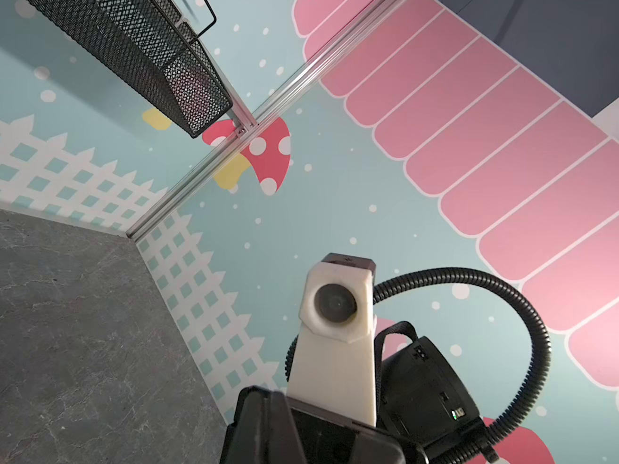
Let me check the distance from the spot at 214,262 to the spot at 159,284. Give it in cm. Number only. 17.6
Let me check the distance from the spot at 277,216 to the spot at 169,416. Give it in cm. Number only. 45.5
Let me check the distance from the spot at 18,48 to the spot at 572,154. Give it in cm. Number only. 93.9
